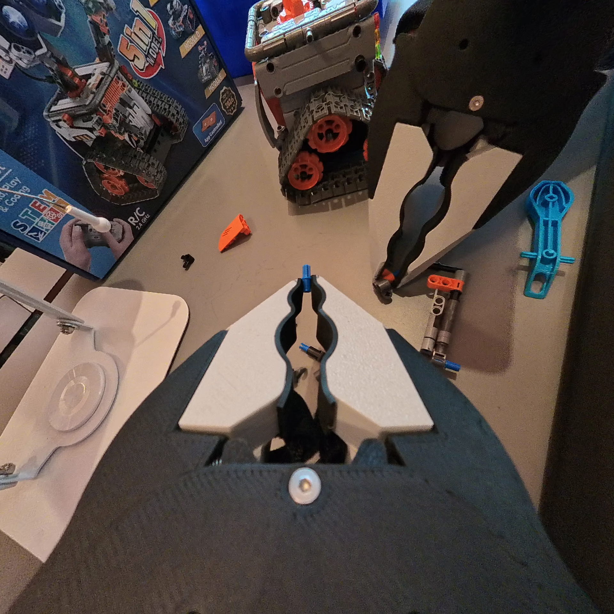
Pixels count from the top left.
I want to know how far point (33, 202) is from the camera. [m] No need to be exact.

0.24 m from the camera.

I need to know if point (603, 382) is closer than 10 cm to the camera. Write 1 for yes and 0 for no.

0

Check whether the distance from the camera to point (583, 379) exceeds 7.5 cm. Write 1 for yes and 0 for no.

1

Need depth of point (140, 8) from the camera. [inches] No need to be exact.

Its depth is about 10 in.

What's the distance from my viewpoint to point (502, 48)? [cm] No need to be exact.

It's roughly 11 cm from the lens.

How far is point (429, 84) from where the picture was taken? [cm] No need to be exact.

Somewhere near 12 cm.

